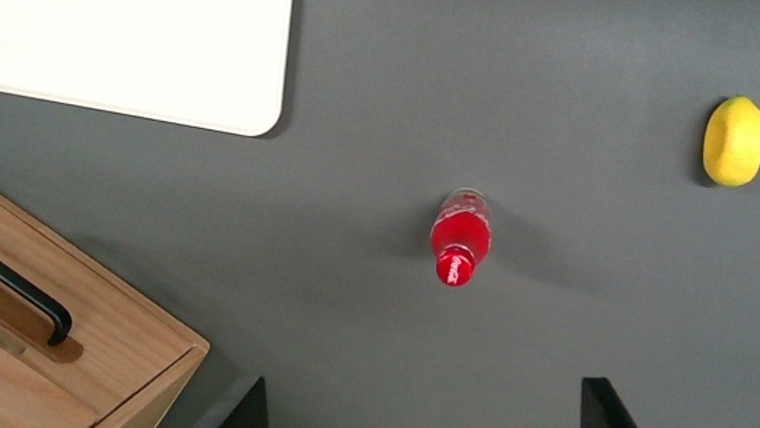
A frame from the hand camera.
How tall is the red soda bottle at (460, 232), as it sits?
19.1 cm
